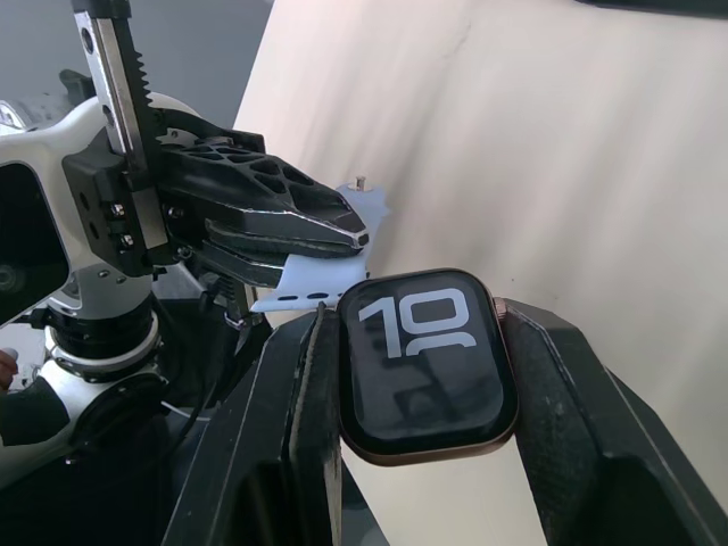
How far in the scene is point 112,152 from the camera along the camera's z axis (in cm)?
12.9

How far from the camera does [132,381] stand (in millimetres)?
293

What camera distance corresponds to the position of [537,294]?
0.159m

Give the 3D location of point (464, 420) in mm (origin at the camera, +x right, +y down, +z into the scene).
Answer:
(17, 26, 77)

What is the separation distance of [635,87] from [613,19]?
3.2 cm

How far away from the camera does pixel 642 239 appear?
13.3 cm

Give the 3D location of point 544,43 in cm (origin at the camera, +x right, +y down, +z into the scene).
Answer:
(7.5, -9.4, 18.5)

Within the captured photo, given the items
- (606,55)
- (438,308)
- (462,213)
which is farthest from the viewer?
(462,213)

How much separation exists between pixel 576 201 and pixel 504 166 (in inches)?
1.60

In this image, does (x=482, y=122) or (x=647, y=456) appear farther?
(x=482, y=122)

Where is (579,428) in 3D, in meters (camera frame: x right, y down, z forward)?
(0.030, 0.021, 0.061)

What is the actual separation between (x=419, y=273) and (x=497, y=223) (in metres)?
0.099

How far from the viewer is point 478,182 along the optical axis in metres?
0.199

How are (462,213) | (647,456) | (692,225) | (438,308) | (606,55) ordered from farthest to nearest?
(462,213), (606,55), (692,225), (438,308), (647,456)

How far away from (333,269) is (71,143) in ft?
0.317

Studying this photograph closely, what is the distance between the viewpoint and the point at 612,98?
0.499 feet

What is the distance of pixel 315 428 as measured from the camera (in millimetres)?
61

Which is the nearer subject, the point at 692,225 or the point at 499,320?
the point at 499,320

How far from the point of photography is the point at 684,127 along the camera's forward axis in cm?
13.1

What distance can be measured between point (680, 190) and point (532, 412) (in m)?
0.093

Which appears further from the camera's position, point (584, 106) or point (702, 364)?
point (584, 106)

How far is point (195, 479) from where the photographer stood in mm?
57

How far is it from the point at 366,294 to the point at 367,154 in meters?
0.215
